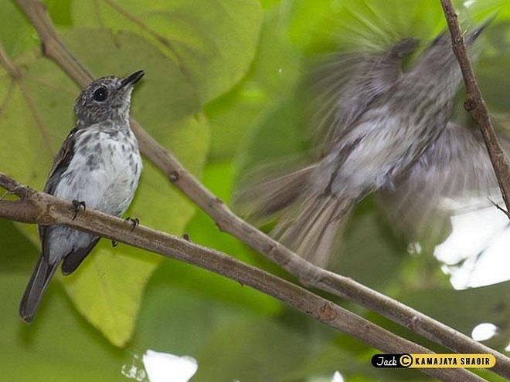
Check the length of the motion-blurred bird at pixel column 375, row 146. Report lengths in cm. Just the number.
13.1
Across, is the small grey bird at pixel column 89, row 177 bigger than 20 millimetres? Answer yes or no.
yes
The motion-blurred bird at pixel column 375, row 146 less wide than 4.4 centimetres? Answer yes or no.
no
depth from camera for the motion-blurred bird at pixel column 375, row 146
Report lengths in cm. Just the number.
62.1
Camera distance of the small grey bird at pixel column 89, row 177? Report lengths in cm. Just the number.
67.8
